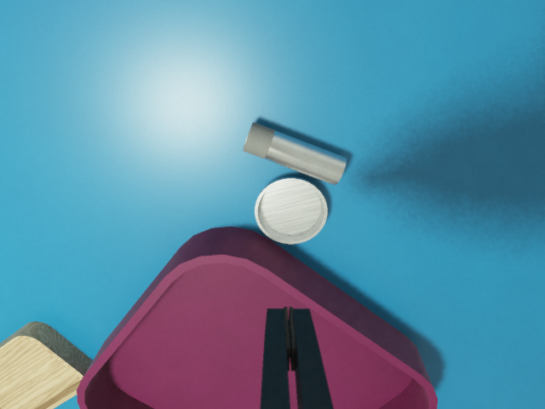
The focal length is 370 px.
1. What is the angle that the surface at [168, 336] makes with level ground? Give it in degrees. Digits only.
0
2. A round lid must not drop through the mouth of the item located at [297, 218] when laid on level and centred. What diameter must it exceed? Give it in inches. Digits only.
2.0
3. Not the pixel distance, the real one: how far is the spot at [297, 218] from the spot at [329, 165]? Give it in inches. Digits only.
2.2
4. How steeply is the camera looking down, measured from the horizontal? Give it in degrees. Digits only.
65
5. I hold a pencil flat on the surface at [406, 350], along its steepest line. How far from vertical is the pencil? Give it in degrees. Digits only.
0
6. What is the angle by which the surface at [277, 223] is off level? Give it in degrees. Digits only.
0
